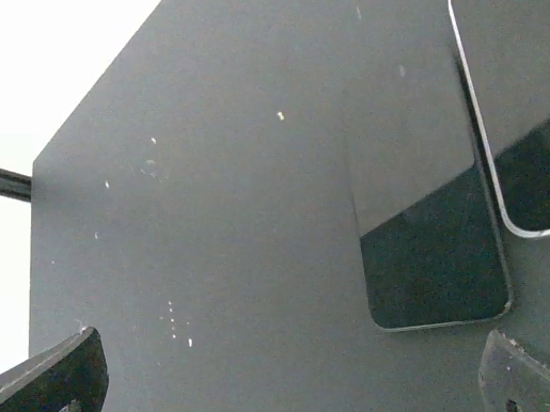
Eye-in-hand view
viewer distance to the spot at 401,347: 0.206 m
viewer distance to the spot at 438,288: 0.197 m
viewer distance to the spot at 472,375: 0.181 m
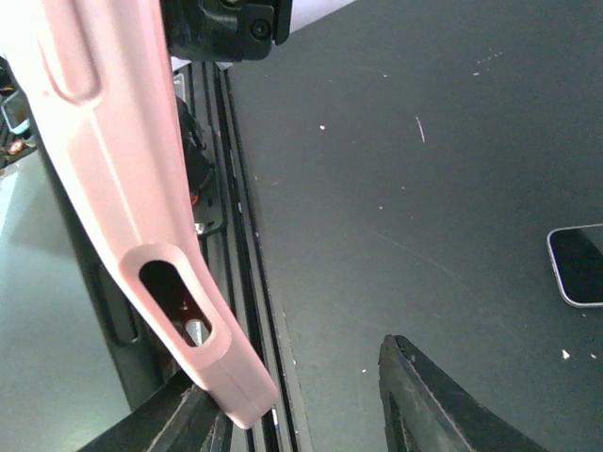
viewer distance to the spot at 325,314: 0.375 m
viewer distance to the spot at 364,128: 0.473 m
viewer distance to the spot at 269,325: 0.393 m
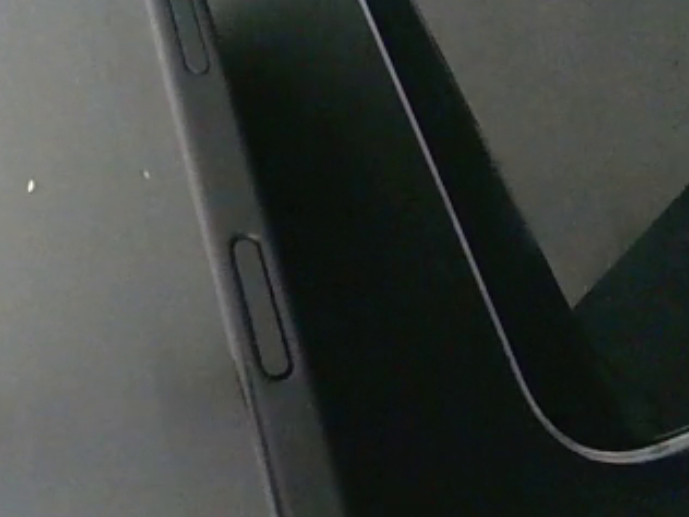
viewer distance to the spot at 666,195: 0.090 m
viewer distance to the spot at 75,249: 0.204 m
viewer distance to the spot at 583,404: 0.096 m
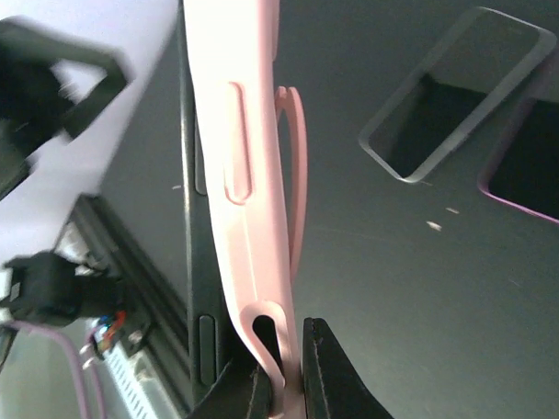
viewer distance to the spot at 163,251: 0.507 m
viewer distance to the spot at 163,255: 0.505 m
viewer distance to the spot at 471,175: 0.277 m
